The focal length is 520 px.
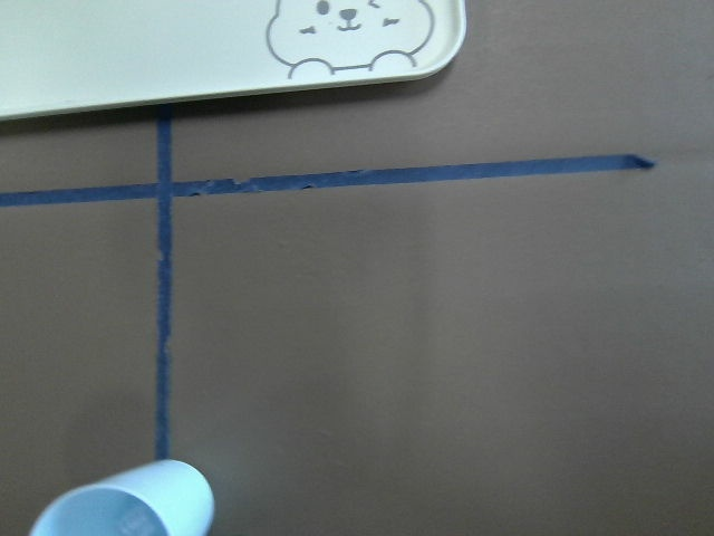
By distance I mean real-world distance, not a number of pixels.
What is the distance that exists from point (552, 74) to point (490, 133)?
0.058m

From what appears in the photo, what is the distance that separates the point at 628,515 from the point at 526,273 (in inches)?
6.44

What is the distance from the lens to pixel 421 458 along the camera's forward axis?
343 millimetres

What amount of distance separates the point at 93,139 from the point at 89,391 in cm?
17.6

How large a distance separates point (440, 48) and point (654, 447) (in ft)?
0.957

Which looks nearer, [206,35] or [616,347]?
[616,347]

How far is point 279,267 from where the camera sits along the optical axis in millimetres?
357

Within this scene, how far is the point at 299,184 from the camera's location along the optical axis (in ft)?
1.170

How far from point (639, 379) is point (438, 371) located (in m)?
0.125

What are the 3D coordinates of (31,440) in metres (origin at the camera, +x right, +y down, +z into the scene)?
(-0.224, 0.119, 0.352)

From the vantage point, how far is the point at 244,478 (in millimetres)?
347

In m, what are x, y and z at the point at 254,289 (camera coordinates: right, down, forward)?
(-0.072, 0.016, 0.357)

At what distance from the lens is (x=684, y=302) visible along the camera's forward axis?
325 millimetres

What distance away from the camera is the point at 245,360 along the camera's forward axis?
353 mm

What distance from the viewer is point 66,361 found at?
360mm

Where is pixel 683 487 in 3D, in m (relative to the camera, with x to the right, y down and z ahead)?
(0.202, 0.138, 0.319)

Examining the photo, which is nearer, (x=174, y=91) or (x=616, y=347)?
(x=616, y=347)

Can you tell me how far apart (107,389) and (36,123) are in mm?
195

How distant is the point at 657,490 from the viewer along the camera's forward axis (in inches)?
12.62

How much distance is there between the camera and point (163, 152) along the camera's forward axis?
359 millimetres
